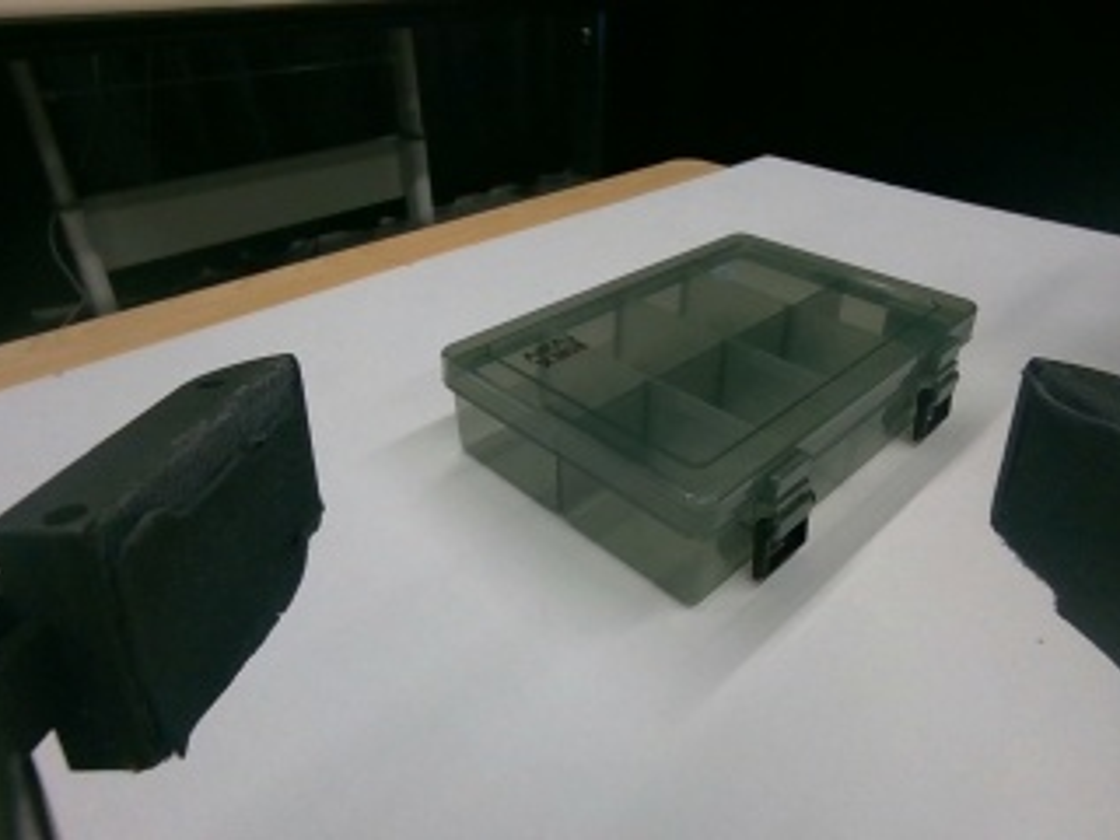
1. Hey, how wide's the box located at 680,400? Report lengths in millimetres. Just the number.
205
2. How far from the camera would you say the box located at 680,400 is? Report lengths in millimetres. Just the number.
281
